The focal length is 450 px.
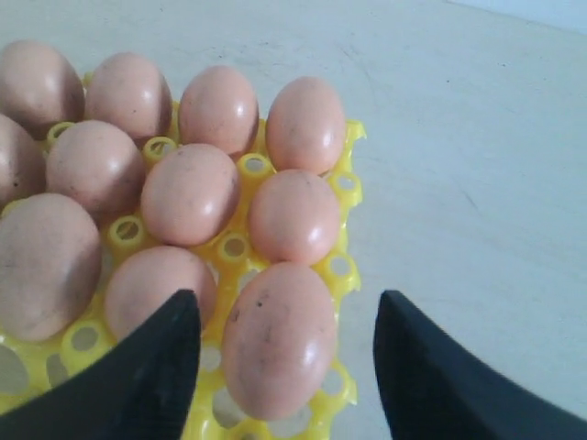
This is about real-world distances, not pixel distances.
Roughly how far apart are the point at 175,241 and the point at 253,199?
0.129 ft

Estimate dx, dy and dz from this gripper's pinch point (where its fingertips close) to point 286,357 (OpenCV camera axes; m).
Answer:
(-0.001, 0.020, 0.031)

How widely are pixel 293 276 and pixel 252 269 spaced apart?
1.28 inches

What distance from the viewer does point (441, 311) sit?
0.244 m

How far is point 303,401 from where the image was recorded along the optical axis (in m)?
0.156

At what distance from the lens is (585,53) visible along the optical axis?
38.0 centimetres

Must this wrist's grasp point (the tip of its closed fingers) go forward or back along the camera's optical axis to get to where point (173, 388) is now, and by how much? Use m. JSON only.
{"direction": "back", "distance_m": 0.025}

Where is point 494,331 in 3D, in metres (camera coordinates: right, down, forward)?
(0.107, 0.069, 0.241)

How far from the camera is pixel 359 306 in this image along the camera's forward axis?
0.242 meters

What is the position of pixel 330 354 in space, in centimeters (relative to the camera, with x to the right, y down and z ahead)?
(1.4, 5.5, 16.2)

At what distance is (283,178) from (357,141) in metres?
0.120

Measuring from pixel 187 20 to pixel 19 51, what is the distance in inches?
6.35

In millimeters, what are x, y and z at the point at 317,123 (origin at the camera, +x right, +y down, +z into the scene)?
(13, -38, 221)

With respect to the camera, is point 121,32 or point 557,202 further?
point 121,32

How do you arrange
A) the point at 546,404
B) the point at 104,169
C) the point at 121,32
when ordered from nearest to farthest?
1. the point at 546,404
2. the point at 104,169
3. the point at 121,32

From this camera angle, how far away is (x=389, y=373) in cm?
10.7

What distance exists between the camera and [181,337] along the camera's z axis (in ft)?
0.323

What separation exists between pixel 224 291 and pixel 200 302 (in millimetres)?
20

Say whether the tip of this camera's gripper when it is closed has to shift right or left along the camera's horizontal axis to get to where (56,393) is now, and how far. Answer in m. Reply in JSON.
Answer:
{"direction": "left", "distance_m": 0.036}

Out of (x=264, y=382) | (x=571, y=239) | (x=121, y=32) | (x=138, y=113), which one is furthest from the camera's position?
(x=121, y=32)

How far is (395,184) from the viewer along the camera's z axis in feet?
0.946

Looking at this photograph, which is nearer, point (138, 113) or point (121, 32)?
point (138, 113)

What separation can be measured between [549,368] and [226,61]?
0.281 meters

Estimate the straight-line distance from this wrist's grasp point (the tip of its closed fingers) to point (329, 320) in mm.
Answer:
51

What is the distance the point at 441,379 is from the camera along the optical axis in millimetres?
78

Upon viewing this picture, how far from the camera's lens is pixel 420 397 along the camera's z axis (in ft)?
0.287

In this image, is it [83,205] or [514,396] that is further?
[83,205]
